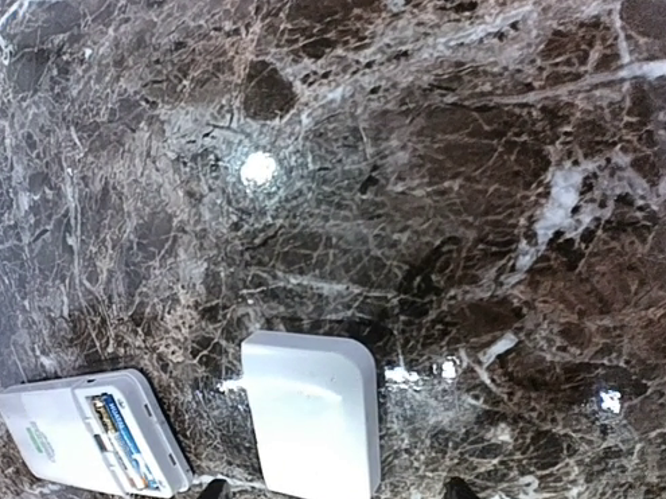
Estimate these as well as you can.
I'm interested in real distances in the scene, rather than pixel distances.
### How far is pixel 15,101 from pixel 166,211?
roughly 10.5 cm

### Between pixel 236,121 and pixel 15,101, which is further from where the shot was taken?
pixel 15,101

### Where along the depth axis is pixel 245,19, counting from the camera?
roughly 11.3 cm

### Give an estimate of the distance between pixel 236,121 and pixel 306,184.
roughly 2.7 cm

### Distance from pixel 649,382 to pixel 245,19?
roughly 14.1 cm

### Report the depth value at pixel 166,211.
roughly 13.9 cm

